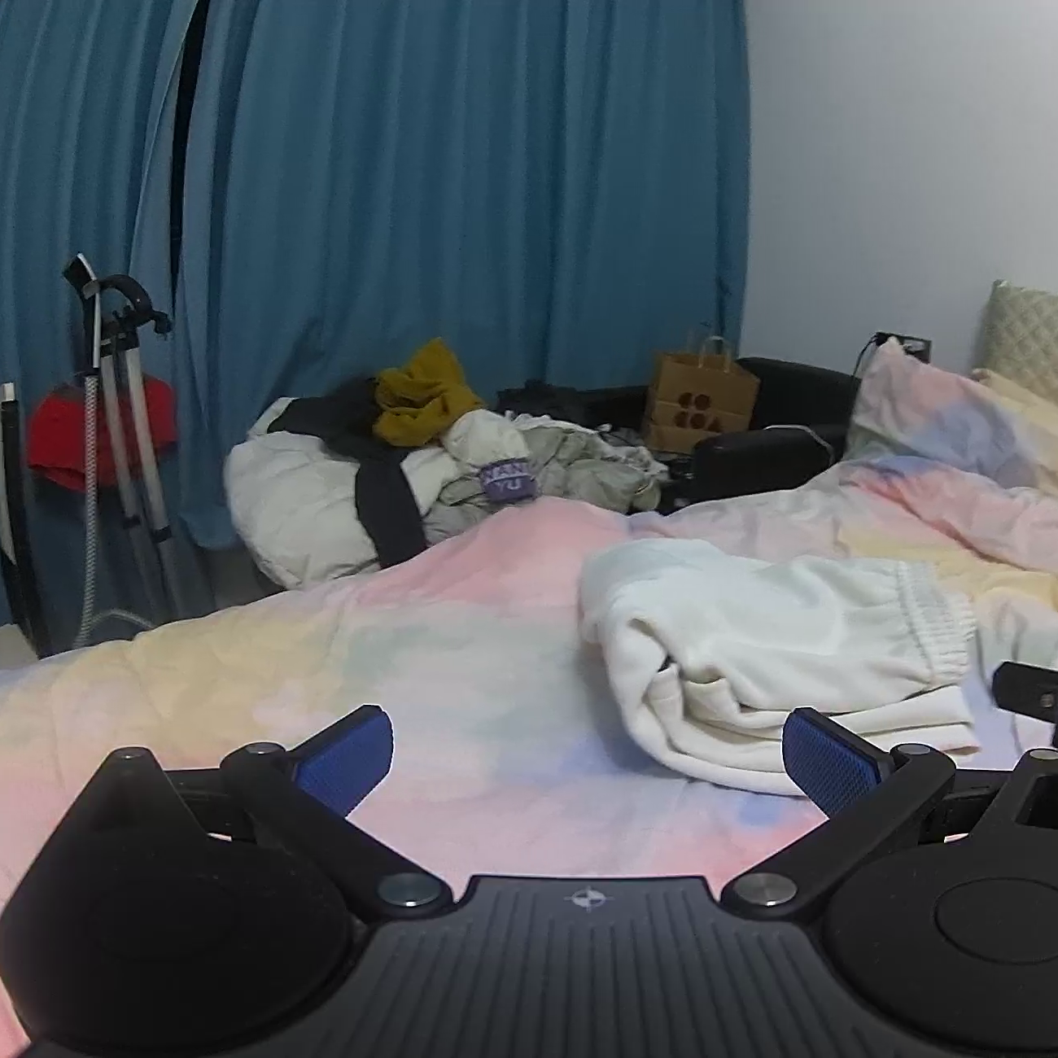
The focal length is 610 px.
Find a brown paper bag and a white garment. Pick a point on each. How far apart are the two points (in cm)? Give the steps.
Brown paper bag: pixel (702, 395), depth ≈ 173.4 cm
White garment: pixel (715, 644), depth ≈ 44.0 cm
Difference across the image ≈ 59.3 cm
Depth difference = 173.4 − 44.0 = 129.4 cm
Straight-line distance = √(difference across the image² + depth difference²) = √(59.3² + 129.4²) = 142.3 cm
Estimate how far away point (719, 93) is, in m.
1.54
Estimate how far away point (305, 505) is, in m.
1.09
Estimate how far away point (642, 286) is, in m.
1.75
